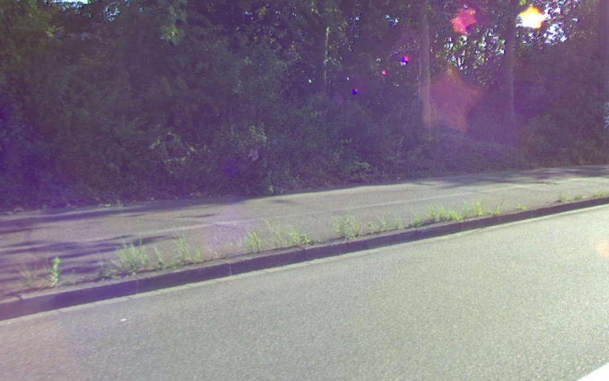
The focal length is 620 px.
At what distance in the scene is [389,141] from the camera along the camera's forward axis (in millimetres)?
14490

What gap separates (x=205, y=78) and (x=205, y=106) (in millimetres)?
510

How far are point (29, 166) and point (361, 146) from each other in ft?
24.4

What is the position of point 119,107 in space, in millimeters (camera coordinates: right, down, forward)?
(-3172, -1372, 10504)

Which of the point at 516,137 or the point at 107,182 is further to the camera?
the point at 516,137

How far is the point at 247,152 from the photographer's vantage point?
35.8ft

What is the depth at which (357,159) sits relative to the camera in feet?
43.3

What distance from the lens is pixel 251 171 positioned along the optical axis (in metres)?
11.0

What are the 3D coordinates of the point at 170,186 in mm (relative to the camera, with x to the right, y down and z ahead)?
(-2185, -71, 10121)

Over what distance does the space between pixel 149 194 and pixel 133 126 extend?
1211 millimetres

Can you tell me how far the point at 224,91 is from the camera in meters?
11.1

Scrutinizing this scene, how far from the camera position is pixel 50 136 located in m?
9.46

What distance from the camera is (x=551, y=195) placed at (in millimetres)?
11428

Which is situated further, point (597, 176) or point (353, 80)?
point (353, 80)

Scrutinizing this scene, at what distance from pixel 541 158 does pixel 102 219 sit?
14.1 meters

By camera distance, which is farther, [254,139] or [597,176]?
[597,176]

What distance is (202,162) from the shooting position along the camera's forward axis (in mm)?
10349

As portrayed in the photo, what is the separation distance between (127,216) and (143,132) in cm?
273

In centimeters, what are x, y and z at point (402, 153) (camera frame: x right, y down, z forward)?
(244, -89, 1545)

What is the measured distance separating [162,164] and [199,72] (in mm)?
3962

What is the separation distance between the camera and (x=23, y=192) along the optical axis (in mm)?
8945

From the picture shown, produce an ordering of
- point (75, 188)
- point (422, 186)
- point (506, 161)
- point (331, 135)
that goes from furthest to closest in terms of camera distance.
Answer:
point (506, 161) > point (331, 135) > point (422, 186) > point (75, 188)

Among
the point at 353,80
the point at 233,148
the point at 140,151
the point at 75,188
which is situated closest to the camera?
the point at 75,188
